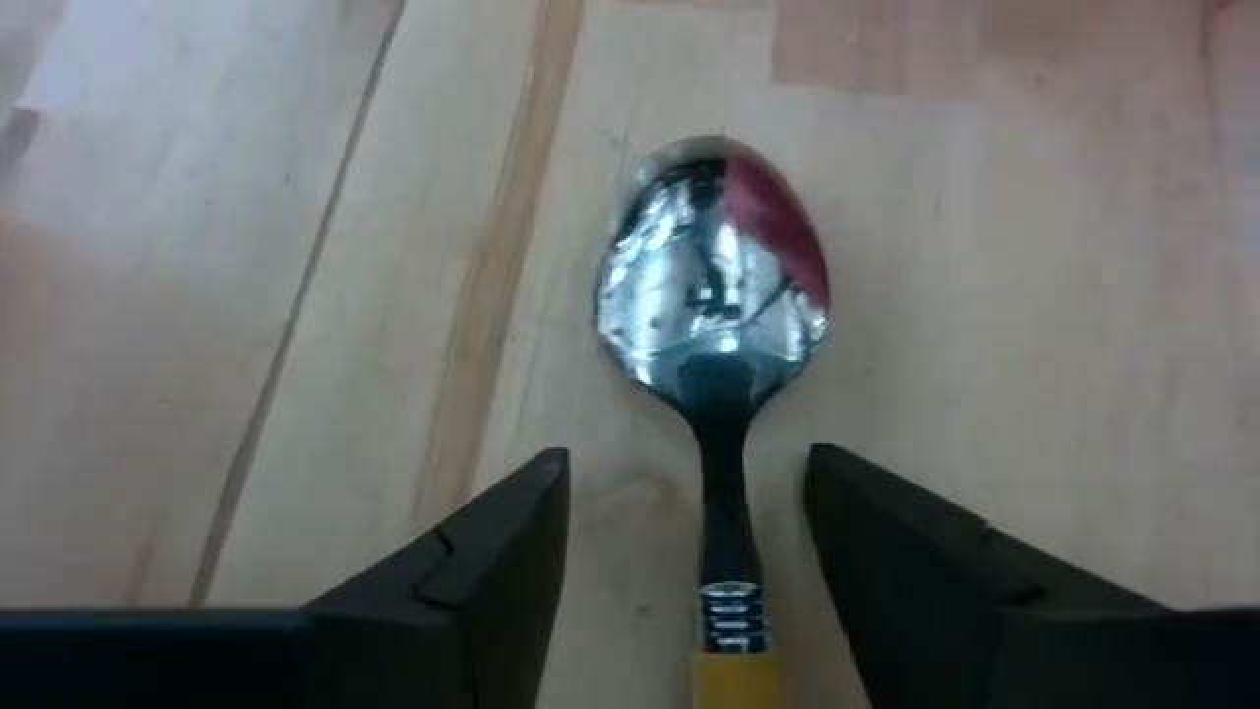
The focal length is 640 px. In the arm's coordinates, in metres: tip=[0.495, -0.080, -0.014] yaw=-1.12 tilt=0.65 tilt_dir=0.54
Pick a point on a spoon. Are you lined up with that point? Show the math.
Spoon: at (713, 276)
Where the gripper would land if lowered vertically: (694, 471)
Offset right in the picture ≈ 0.004 m
Offset up in the picture ≈ 0.029 m
Picture right, in the arm's axes = (cos(yaw), sin(yaw)) = (cos(-1.12), sin(-1.12)) = (0.436, -0.900)
Picture up, in the arm's axes = (-sin(yaw), cos(yaw)) = (0.900, 0.436)
Move = offset right * picture right + offset up * picture up = 0.004 * (0.436, -0.900) + 0.029 * (0.900, 0.436) = (0.028, 0.009) m
Target = tip + move = (0.495, -0.080) + (0.028, 0.009) = (0.523, -0.071) m
Distance to move = sqrt(0.028^2 + 0.009^2) = 0.029 m
Lined up (within 0.02 m)? 0.029 >= 0.02, so no
